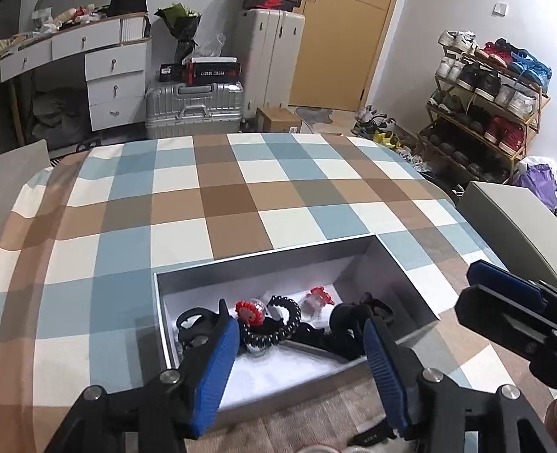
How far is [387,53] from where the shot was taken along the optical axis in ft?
6.312

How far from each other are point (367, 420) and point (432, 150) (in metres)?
1.667

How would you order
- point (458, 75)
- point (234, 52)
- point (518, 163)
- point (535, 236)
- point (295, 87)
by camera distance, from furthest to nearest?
point (295, 87) > point (234, 52) > point (458, 75) > point (518, 163) > point (535, 236)

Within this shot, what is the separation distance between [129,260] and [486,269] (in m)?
0.298

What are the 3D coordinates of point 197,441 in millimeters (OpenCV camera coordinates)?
(-58, 141, 139)

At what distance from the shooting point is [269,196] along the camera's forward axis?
357mm

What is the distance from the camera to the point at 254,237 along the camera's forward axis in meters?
0.297

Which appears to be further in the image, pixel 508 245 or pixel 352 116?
pixel 352 116

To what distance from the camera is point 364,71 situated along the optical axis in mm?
2035

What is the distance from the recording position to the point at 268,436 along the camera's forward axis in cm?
15.0

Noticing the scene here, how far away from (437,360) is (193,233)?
278 mm

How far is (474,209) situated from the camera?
16.53 inches

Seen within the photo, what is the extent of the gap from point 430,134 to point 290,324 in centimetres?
169.9

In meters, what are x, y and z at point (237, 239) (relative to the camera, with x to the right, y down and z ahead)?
(-0.043, 0.014, 0.291)

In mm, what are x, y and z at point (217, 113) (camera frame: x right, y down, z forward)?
(-297, -546, 1240)

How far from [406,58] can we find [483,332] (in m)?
2.376

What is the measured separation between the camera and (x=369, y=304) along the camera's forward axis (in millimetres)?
199

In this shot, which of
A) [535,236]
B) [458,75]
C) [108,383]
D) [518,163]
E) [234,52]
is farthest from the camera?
[234,52]

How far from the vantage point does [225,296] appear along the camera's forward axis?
0.676 ft

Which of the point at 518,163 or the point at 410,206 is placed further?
the point at 518,163

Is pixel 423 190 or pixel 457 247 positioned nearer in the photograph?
pixel 457 247

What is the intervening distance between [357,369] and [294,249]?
0.096 m

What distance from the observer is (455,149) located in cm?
130.4
